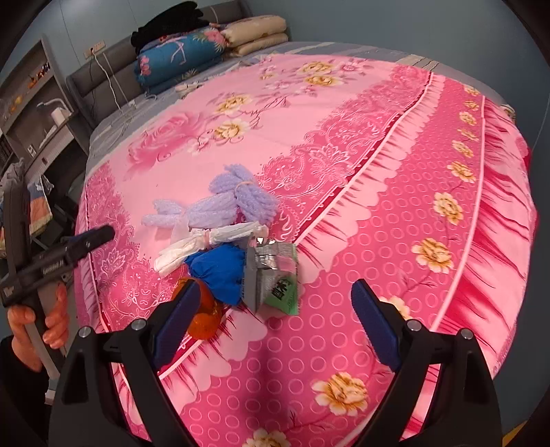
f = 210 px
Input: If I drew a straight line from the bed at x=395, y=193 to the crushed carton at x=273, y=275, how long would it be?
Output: Just about 19.8cm.
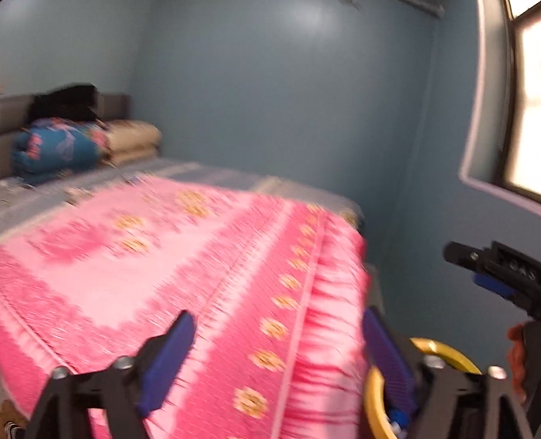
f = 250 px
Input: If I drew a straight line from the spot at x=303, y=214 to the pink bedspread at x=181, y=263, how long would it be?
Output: Just about 56.7cm.
